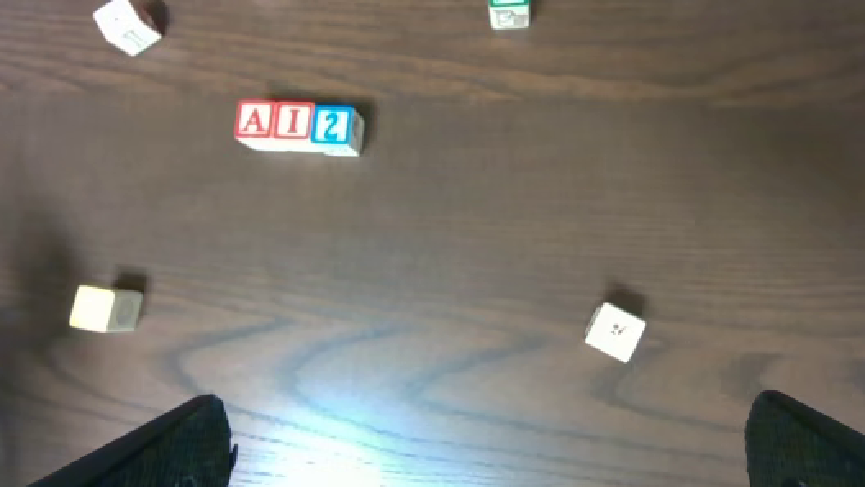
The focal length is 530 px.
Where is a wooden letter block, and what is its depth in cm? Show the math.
Position in the image: (104, 314)
Endpoints: (103, 332), (108, 288)
Apparent size = √((108 − 103)² + (332 − 288)²) = 44 px
True size ≈ 3.2 cm
Depth = focal length × true size ÷ apparent size = 530 × 3.2 ÷ 44 = 38.5 cm
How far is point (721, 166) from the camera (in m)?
0.389
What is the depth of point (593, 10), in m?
0.415
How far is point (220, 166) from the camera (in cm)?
42.8
